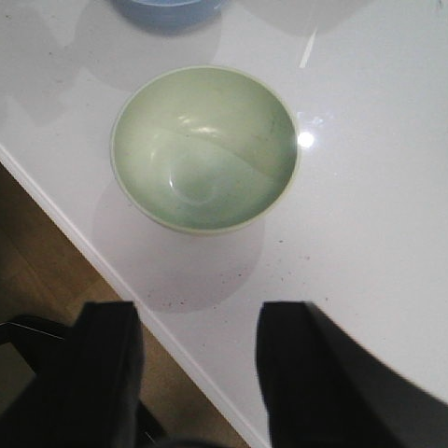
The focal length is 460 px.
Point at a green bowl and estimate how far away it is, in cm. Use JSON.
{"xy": [205, 147], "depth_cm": 37.1}
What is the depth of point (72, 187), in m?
0.377
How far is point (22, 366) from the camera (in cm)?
87.9
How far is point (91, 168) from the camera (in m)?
0.383
